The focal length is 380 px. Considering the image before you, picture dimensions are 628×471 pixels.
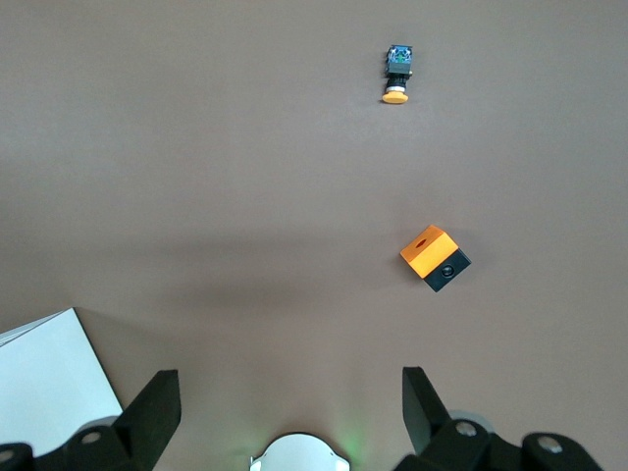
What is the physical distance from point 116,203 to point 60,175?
10.4 cm

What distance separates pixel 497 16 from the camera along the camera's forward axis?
573mm

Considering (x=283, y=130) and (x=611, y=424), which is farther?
(x=611, y=424)

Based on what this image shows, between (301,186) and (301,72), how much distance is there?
180 millimetres

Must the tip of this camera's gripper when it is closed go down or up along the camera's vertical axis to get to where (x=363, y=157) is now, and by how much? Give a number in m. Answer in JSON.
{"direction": "up", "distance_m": 0.189}

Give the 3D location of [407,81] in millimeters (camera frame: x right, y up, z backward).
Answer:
(144, 244, -595)

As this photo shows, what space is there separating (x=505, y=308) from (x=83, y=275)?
0.745 metres

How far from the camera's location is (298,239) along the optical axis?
64.7 centimetres

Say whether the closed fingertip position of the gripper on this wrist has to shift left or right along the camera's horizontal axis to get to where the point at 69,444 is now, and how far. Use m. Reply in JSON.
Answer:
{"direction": "left", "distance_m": 0.055}

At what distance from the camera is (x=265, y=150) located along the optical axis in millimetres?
621

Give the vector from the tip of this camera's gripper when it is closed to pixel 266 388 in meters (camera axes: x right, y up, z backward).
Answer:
(-0.082, -0.220, -0.537)

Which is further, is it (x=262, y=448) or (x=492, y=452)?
(x=262, y=448)

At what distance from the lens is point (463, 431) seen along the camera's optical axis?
0.104m

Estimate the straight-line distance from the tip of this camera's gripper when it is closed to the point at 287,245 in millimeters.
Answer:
489

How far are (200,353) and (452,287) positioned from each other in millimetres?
465

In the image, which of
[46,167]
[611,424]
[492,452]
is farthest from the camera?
[611,424]

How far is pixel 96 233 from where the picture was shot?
65.3cm

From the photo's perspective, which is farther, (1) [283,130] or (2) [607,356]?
(2) [607,356]

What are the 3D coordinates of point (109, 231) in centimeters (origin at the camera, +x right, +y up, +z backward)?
(-35.8, 1.0, -65.2)

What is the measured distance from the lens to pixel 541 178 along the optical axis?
616 millimetres

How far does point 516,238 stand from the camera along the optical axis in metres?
0.636

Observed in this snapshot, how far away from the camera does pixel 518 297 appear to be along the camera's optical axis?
2.150 ft

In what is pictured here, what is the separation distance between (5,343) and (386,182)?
2.001 ft

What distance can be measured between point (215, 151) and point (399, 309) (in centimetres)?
41.3

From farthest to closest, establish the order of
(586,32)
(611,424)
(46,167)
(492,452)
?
(611,424) → (46,167) → (586,32) → (492,452)

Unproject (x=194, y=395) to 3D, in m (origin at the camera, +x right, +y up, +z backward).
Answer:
(-0.228, -0.298, -0.707)

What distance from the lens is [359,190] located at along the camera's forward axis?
24.76 inches
